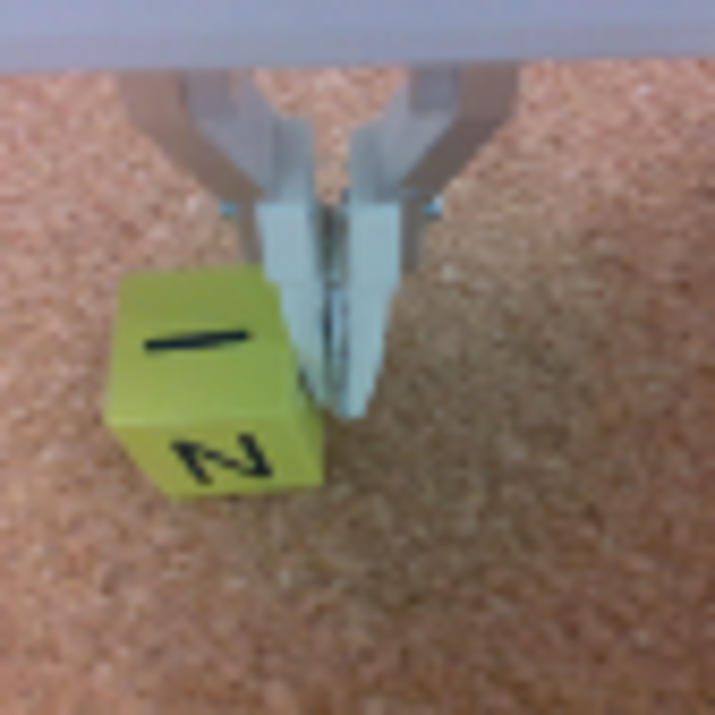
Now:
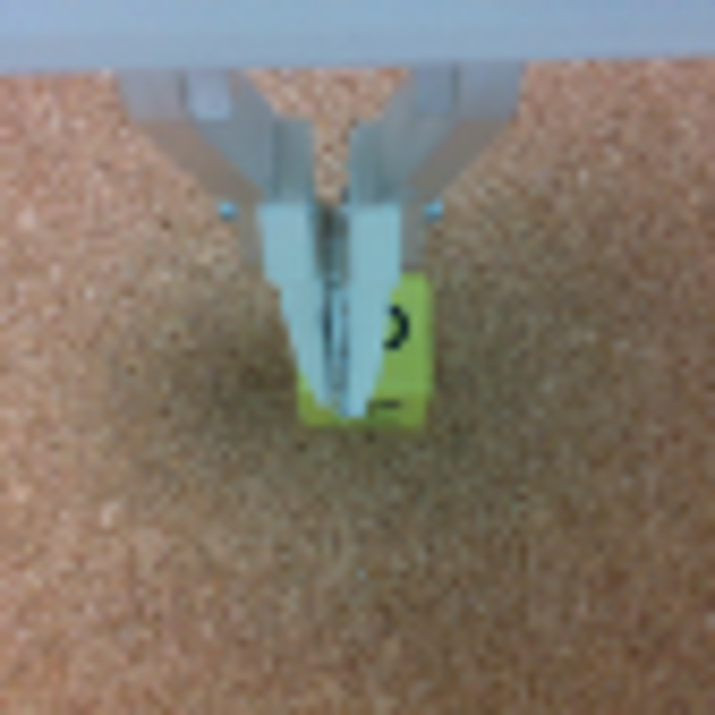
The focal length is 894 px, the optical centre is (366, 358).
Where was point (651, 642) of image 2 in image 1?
out of view
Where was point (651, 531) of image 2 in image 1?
[98, 676]
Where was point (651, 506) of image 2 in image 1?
[113, 638]
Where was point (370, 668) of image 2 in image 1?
out of view
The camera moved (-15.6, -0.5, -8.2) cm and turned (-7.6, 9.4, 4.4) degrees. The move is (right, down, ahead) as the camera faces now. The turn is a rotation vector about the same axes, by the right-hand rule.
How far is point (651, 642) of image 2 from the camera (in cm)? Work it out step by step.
Same point in image 1: out of view, so can't triangulate
Depth: about 24.3 cm
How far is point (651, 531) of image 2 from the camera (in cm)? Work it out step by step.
Same point in image 1: (98, 676)
Lens distortion: small
Without the rotation = (98, 676) rotated by (7.6, -9.4, -4.4) degrees = (-35, 588)
Disparity in x = -35 - 651 = -686 px
Pixels from centre = -35 - 366 = -401 px
Depth = (focal length * move right - pixels from centre * move ahead) / disparity = (894 * (-15.6) - (-401) * (-8.2)) / (-686) = (-13946.4 - 3288.2) / (-686) = -17234.6 / (-686) = 25.1 cm
